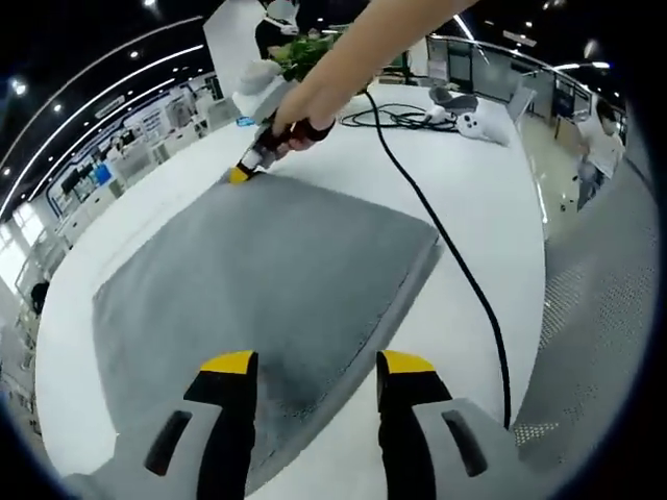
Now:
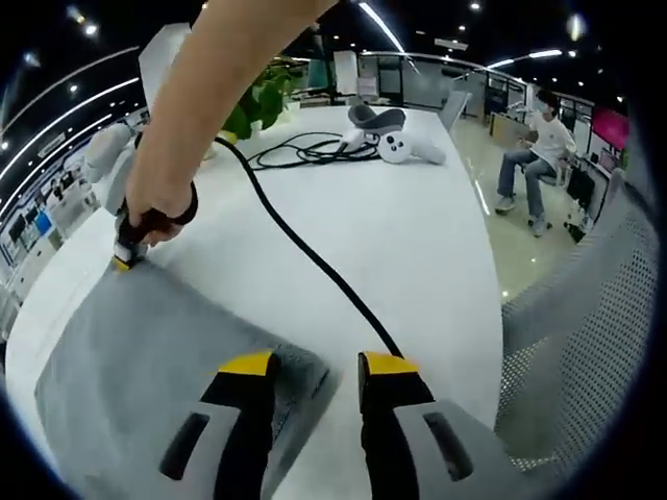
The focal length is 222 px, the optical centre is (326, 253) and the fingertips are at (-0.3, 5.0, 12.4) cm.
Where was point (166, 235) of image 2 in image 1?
[300, 145]
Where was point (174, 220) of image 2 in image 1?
[312, 134]
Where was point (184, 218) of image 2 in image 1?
[320, 134]
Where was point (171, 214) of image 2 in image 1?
[317, 126]
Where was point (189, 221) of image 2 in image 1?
[320, 139]
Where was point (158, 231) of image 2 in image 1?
[296, 140]
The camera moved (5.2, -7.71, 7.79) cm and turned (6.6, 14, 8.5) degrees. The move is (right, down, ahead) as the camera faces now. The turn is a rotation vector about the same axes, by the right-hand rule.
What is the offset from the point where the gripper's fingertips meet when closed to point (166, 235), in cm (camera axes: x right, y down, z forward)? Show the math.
In image 1: (300, 145)
Lens distortion: too large to triangulate
Estimated depth ≈ 18.4 cm
Right of the camera ≈ -16.6 cm
Down from the camera ≈ -1.8 cm
From the fingertips = (right, down, depth) - fingertips = (-16.6, -1.8, 18.4) - (-0.3, 5.0, 12.4) = (-16.3, -6.8, 6.0) cm
Between the fingers? no
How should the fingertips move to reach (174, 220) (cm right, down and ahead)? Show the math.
In image 1: (312, 134)
Lens distortion: too large to triangulate
Estimated depth ≈ 17.9 cm
Right of the camera ≈ -15.0 cm
Down from the camera ≈ -3.2 cm
From the fingertips = (right, down, depth) - fingertips = (-15.0, -3.2, 17.9) - (-0.3, 5.0, 12.4) = (-14.7, -8.2, 5.5) cm
Between the fingers? no
